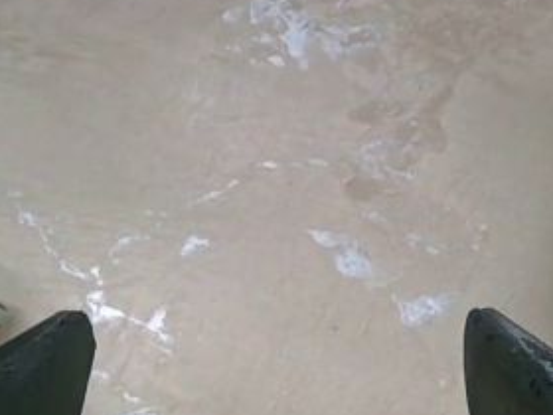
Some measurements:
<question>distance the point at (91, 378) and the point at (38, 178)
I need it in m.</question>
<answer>I'd say 0.094 m.</answer>
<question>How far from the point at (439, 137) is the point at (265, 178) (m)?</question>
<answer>Roughly 0.086 m in a straight line.</answer>
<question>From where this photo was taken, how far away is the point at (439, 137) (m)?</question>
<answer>0.368 m, roughly.</answer>
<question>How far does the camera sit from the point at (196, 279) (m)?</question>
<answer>Approximately 0.350 m.</answer>
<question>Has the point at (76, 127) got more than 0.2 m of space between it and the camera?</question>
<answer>Yes.</answer>
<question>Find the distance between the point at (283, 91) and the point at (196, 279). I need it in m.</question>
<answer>Just about 0.099 m.</answer>
